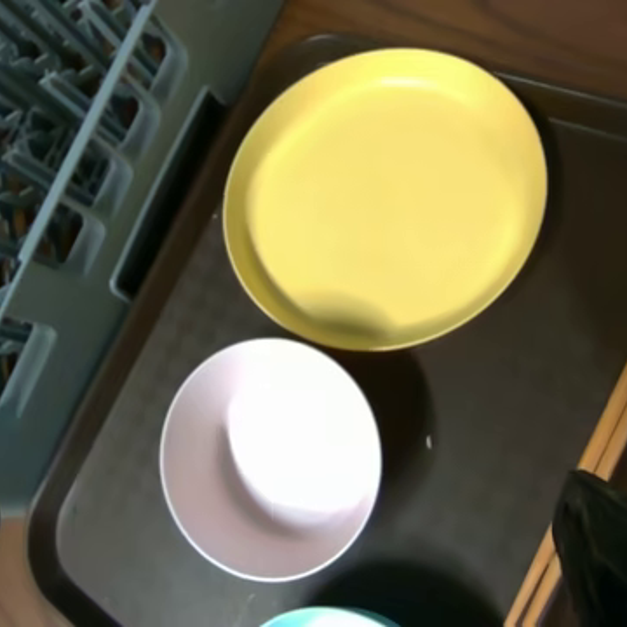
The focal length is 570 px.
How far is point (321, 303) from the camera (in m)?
0.340
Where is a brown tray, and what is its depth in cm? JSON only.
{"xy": [495, 392], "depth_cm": 29.7}
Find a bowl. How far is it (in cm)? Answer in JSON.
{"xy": [270, 446], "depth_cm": 33.0}
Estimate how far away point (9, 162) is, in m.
0.434
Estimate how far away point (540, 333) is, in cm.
29.5
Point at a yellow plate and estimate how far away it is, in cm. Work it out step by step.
Location: (387, 182)
Edge pixels: (225, 199), (544, 199)
Apparent size = 544 - 225 = 319 px
Actual size ≈ 18.4 cm
Depth = focal length · actual size / apparent size = 570 · 18.4 / 319 = 32.9 cm
